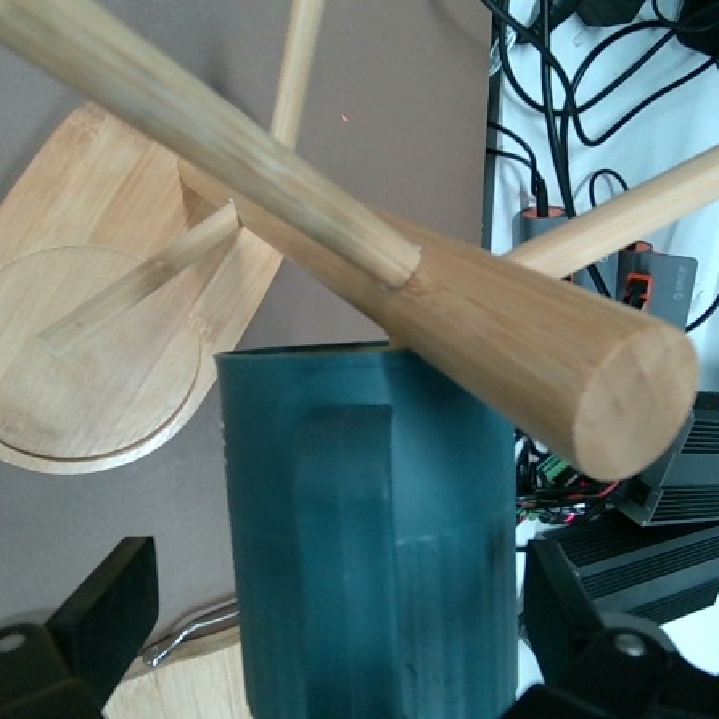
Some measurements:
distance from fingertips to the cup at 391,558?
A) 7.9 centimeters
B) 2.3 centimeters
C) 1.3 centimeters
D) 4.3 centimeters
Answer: D) 4.3 centimeters
